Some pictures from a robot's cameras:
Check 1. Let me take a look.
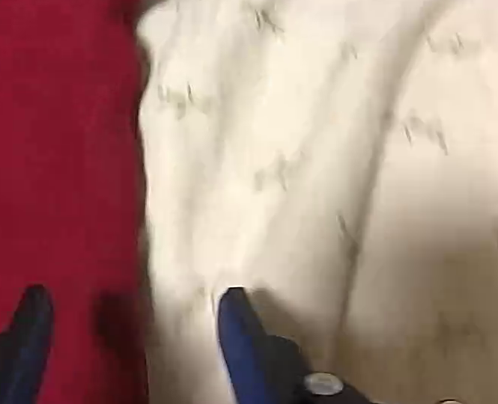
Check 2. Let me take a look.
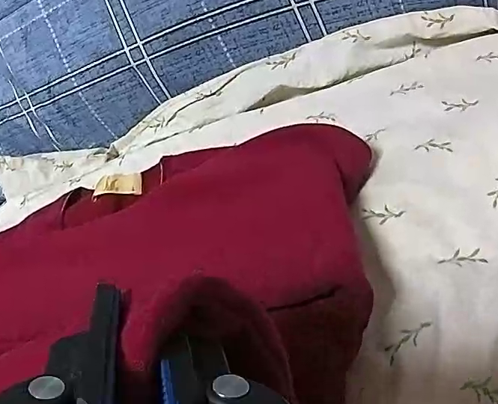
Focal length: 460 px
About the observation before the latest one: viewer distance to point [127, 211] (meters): 0.154
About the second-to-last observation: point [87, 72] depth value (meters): 0.176
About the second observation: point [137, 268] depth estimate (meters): 0.256
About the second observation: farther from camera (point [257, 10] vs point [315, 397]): point [257, 10]
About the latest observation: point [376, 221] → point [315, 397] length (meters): 0.116
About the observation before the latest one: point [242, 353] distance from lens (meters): 0.098
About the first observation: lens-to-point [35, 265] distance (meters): 0.144
